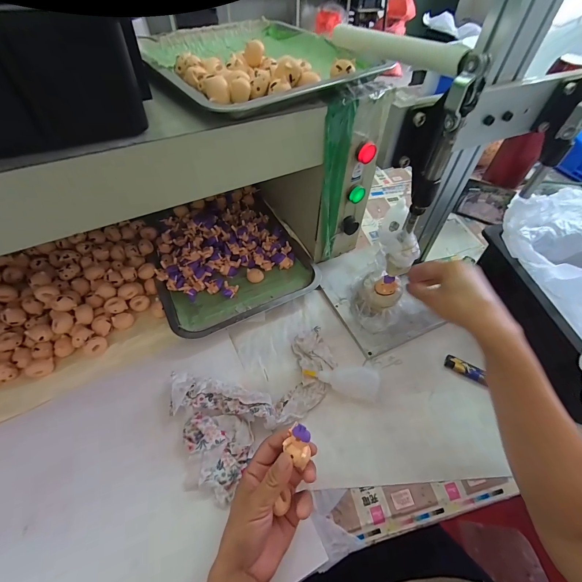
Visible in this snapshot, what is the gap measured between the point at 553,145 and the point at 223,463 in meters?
0.575

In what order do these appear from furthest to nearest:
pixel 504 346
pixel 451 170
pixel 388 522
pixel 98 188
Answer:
pixel 98 188, pixel 451 170, pixel 388 522, pixel 504 346

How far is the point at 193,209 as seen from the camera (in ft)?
1.877

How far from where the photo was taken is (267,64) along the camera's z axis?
34.6 cm

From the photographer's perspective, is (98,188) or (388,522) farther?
(98,188)

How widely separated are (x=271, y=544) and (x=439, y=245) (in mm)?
552

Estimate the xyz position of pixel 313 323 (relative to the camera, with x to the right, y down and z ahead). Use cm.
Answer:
(3.7, 5.4, 47.7)

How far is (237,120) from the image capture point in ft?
0.988

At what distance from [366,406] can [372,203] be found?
1.540 feet

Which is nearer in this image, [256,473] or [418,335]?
[256,473]

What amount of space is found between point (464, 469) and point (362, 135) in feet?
1.463

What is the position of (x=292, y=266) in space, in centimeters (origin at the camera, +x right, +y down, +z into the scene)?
(0.3, -4.5, 53.4)

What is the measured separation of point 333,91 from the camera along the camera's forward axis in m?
0.349

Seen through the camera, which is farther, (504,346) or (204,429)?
(204,429)

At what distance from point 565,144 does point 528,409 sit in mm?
330

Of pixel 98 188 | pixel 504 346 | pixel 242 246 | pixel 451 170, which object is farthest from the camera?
pixel 98 188

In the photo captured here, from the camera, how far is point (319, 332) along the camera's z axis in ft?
1.553

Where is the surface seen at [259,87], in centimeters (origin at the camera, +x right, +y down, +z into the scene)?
(-3.4, -22.0, 31.2)

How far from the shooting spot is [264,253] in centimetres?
53.3

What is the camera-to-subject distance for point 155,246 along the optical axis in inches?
20.82

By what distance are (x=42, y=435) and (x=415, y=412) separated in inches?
19.90

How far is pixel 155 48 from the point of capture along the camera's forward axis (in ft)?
1.392

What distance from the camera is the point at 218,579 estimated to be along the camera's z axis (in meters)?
0.269
